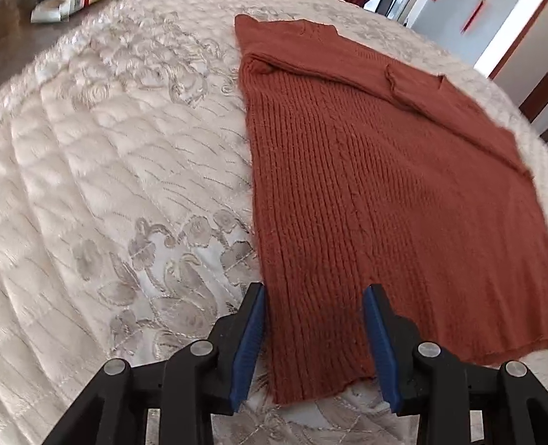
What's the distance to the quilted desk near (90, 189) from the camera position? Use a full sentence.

From the viewpoint of this photo, the quilted desk near (90, 189) is 135 millimetres away.

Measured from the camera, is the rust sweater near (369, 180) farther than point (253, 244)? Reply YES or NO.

YES.

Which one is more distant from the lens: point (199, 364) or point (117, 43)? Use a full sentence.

Comparing how far point (199, 364) and point (117, 43) are from the camera, the farther is point (117, 43).

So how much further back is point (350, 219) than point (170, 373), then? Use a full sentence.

Point (350, 219) sits deeper in the scene than point (170, 373), by 89 millimetres.

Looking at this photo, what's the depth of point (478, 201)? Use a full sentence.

The camera's distance to point (478, 201) comes out to 204 millimetres.

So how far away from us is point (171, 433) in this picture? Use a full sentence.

From the lens, point (171, 433) is about 49 millimetres away.

